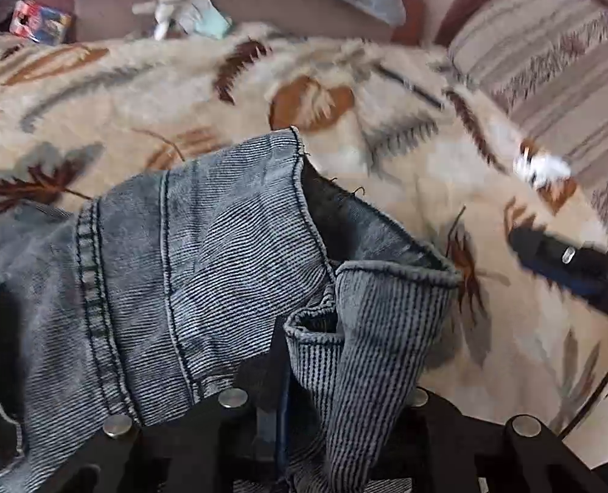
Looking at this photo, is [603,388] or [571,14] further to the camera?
[571,14]

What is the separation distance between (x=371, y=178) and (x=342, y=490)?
28.0cm

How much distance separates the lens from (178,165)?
320 mm

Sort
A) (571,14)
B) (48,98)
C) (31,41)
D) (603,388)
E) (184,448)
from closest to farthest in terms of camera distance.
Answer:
(184,448) < (603,388) < (48,98) < (31,41) < (571,14)

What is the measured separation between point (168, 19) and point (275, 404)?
0.621 m

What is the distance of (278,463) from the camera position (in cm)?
6.4

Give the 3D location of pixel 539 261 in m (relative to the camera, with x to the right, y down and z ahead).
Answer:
(0.126, 0.009, 0.172)

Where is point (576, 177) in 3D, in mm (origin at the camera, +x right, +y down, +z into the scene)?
(417, -102, 454)

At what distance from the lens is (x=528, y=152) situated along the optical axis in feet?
1.562

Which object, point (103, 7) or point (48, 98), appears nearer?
point (48, 98)

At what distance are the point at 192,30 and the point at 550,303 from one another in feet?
2.093

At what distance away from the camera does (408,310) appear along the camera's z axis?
0.238 feet

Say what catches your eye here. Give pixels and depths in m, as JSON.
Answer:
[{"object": "small box", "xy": [41, 21], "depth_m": 0.411}]

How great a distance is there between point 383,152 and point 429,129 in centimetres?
11.3

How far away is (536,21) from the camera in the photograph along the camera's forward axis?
525 mm

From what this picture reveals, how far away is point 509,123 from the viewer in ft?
1.776

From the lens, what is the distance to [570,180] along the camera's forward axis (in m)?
0.441

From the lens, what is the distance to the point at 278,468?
0.064 metres
